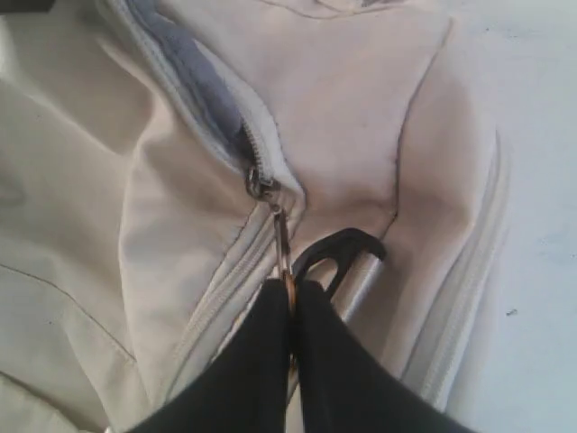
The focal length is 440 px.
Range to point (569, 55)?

0.303 m

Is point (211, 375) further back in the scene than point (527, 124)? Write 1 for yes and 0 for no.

0

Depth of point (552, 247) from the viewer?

0.293 m

